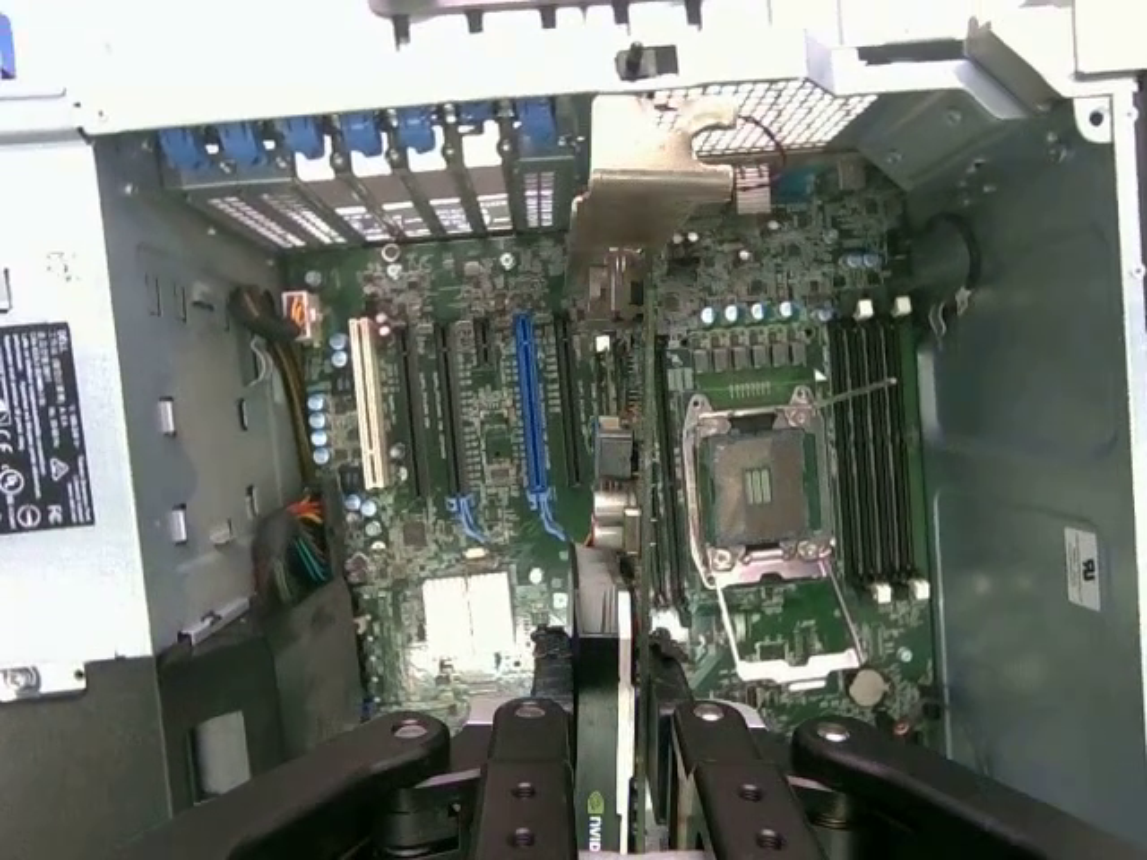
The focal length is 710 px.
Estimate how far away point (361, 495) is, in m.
0.364
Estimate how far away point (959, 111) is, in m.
0.251
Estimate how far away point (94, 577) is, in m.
0.220
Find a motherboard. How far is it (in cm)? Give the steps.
Pixel: (468, 386)
Opposite edges: (340, 506), (917, 442)
Span in the image = sqrt((917 - 340)^2 + (506 - 442)^2) = 581 px
Actual span ≈ 30.5 cm
Depth = focal length * actual span / span in the image = 710 * 30.5 / 581 = 37.3 cm
